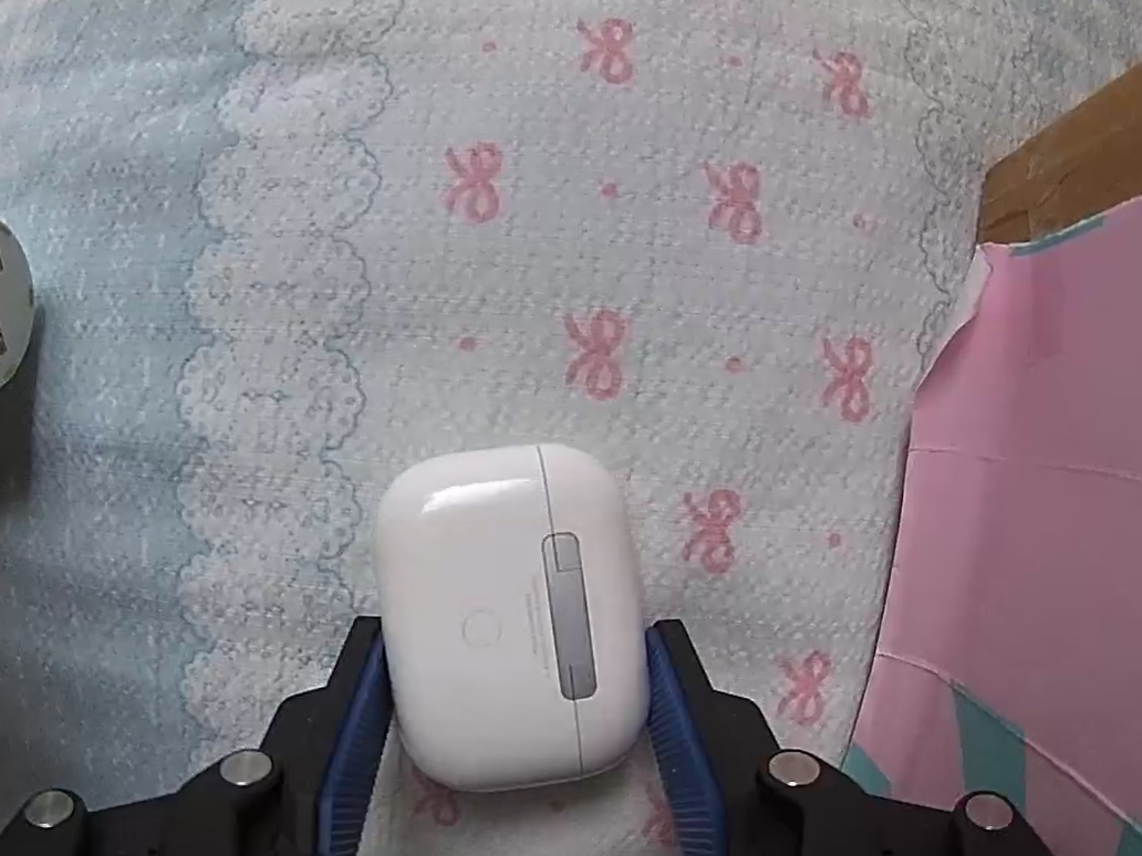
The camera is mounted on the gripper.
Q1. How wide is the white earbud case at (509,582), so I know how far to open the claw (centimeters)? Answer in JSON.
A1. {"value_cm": 4.2}

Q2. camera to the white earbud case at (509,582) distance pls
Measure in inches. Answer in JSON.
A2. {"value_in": 4.1}

